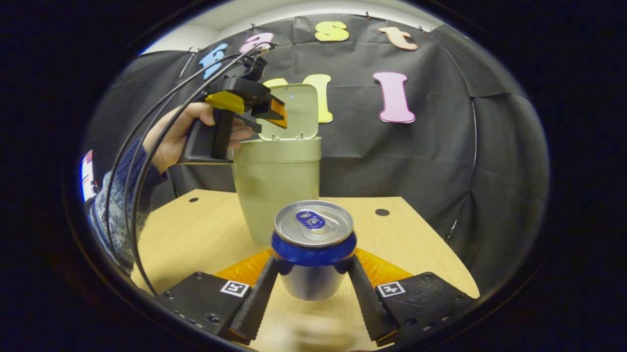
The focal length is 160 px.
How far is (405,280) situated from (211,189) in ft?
3.122

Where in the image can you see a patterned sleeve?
(114,195)

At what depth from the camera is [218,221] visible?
18.07 inches

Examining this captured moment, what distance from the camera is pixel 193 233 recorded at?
0.367 meters

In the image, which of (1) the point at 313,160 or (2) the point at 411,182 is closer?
(1) the point at 313,160

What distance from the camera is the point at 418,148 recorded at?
1.853 feet

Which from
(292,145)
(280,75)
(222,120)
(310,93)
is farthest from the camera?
(280,75)

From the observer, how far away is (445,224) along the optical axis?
0.616 meters

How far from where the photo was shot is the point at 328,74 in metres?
0.564

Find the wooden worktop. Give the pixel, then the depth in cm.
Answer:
(196, 235), 36.2 cm

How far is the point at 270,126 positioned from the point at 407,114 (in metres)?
0.545

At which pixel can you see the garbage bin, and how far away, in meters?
(277, 193), 0.311 meters

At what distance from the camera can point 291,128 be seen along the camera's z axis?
0.434 metres

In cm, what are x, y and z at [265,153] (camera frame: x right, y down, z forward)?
(-9.4, -6.0, 27.7)

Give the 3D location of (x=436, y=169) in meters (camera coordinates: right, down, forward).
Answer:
(0.562, -0.065, 0.564)

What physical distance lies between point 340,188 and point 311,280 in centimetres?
61.6

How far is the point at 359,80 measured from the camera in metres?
0.540

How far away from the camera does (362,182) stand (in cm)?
67.4

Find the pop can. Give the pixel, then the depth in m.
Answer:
[313, 249], 0.091 m

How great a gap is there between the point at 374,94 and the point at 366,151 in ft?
0.986

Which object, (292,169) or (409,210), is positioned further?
(409,210)
